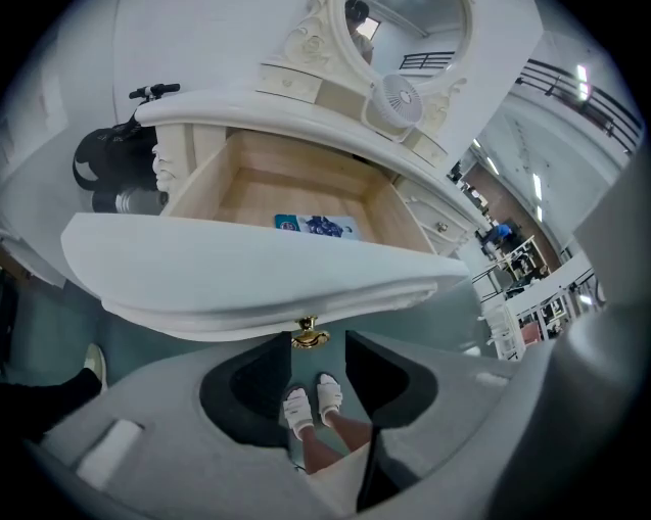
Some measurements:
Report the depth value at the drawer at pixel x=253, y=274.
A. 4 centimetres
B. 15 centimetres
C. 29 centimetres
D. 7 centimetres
D.
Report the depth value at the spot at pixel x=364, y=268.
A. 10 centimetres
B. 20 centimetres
A.
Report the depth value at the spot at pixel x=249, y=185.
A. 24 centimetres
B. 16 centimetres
A.
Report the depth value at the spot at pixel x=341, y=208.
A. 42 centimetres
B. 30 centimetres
B.
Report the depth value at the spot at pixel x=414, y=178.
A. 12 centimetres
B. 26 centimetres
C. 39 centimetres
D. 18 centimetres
B.
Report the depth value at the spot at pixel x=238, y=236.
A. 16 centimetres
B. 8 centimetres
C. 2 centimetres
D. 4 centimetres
B.
